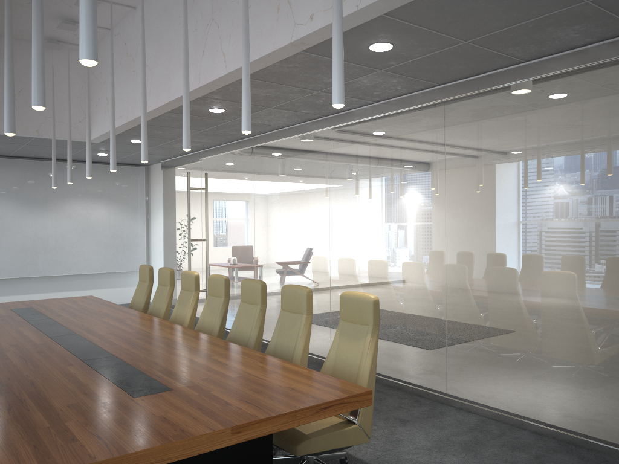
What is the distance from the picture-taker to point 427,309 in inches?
240

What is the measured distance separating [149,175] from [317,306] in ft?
23.1

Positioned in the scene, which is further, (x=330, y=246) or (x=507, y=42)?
(x=330, y=246)

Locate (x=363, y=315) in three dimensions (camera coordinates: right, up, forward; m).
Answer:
(0.45, -0.69, 4.44)

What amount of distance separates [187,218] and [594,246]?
308 inches

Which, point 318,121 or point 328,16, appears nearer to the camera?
point 328,16

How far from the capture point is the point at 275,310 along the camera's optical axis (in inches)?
338

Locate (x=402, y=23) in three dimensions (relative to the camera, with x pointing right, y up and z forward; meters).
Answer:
(0.71, 1.58, 4.08)

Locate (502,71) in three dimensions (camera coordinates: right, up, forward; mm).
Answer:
(1895, 1580, 5276)

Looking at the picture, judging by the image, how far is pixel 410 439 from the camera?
16.2 feet

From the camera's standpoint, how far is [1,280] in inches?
440

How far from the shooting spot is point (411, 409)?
226 inches

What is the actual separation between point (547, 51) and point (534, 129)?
2.31ft

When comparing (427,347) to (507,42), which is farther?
(427,347)

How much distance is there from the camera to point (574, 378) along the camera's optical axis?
4.77m

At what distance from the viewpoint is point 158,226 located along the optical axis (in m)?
12.6

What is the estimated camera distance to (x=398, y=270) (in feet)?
21.1

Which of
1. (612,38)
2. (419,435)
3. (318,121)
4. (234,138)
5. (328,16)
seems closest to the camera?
(328,16)

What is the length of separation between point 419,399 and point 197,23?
4836mm

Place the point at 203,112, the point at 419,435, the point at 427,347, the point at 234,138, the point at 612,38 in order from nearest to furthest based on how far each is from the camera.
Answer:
the point at 612,38 < the point at 419,435 < the point at 427,347 < the point at 203,112 < the point at 234,138

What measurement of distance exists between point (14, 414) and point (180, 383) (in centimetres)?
101

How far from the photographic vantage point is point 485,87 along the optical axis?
5.43m

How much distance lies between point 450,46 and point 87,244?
9.83 m
